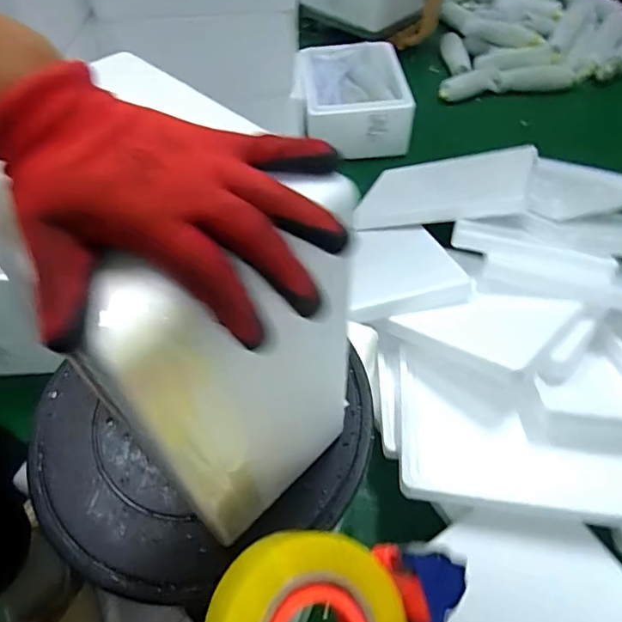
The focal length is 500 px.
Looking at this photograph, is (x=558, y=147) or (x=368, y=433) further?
(x=558, y=147)

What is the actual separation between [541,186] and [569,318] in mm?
385

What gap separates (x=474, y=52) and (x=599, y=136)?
0.462 m

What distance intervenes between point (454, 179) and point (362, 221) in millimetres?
219

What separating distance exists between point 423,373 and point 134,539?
0.482 meters

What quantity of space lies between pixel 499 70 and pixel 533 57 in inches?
4.16

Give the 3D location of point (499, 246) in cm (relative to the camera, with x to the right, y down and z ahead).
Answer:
(31.8, -10.9, 85.4)

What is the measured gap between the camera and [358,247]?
965 mm

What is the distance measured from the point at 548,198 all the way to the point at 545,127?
59.0 cm

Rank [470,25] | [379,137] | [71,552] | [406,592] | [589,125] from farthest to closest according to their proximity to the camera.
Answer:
[470,25]
[589,125]
[379,137]
[71,552]
[406,592]

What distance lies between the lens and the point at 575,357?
76.3 centimetres

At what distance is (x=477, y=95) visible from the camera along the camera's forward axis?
1482 mm

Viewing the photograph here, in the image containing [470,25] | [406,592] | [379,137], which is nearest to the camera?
[406,592]

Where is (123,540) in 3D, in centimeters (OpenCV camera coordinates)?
(-18.7, 22.8, 49.8)

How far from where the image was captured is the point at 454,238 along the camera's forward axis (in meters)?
0.881

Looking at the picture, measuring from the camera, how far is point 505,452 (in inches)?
30.21

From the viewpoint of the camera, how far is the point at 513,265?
82.5cm

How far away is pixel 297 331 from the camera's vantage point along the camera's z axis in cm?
43.5

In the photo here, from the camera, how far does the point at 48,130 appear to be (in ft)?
0.777

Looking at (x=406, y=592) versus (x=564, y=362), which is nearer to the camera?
(x=406, y=592)

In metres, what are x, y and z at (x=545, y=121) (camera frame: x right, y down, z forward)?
(0.674, -0.546, 1.452)

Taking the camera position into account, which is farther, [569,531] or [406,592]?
[569,531]

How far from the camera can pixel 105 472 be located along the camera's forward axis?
0.537m
